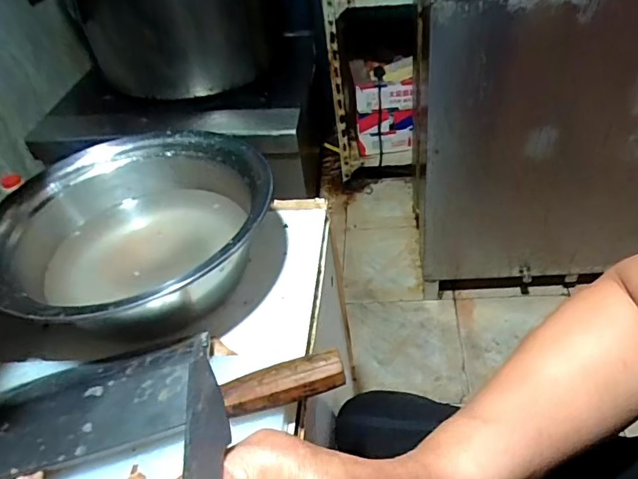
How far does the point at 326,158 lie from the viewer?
1.851 m

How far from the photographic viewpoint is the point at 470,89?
96.4 cm

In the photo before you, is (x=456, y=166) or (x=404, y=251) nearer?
(x=456, y=166)

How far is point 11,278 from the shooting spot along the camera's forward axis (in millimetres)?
434

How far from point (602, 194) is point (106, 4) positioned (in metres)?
1.252

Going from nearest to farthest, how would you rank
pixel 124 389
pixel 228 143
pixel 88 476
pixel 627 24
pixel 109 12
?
1. pixel 88 476
2. pixel 124 389
3. pixel 228 143
4. pixel 627 24
5. pixel 109 12

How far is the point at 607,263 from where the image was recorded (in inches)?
46.46

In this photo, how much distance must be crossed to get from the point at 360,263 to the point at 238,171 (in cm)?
94.1

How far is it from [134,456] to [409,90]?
143.8 centimetres

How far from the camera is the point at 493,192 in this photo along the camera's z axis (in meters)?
1.037

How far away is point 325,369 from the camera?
1.153ft

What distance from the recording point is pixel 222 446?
0.688 feet

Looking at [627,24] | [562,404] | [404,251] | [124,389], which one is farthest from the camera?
[404,251]

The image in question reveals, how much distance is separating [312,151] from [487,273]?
2.742ft

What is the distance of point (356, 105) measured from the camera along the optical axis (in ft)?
5.121

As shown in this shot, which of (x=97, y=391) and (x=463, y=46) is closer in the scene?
(x=97, y=391)

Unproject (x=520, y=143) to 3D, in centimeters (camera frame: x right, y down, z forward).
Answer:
(41.1, -19.6, 95.5)

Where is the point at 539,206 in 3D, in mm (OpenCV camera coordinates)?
(506, -75, 1075)

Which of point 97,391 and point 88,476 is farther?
point 97,391

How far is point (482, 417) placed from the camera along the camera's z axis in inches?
9.74

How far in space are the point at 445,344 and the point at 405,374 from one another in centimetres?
13.7

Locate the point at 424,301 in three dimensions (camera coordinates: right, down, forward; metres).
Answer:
(0.286, 0.168, 1.295)

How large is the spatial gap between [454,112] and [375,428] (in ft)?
2.319
